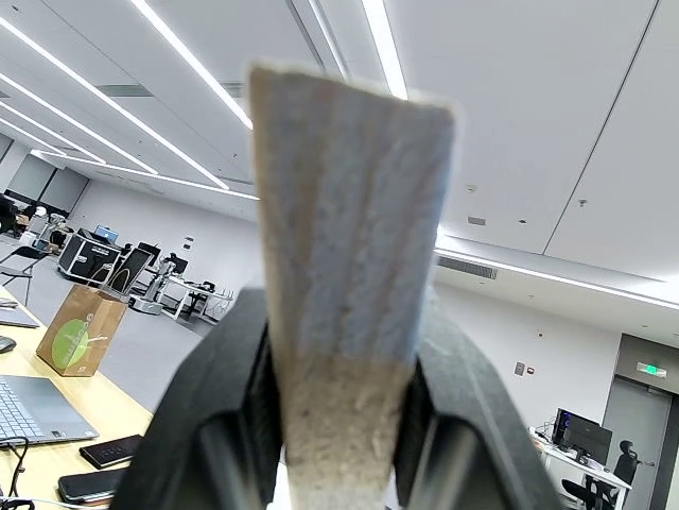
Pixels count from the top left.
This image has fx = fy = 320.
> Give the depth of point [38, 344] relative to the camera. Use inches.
45.0 in
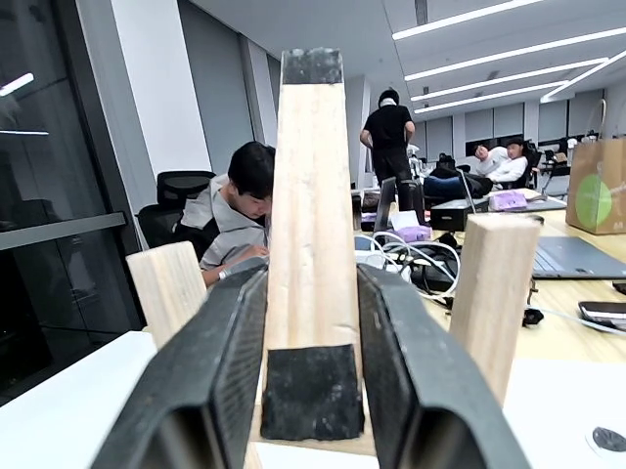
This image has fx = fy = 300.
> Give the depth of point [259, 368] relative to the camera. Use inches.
3.2 in
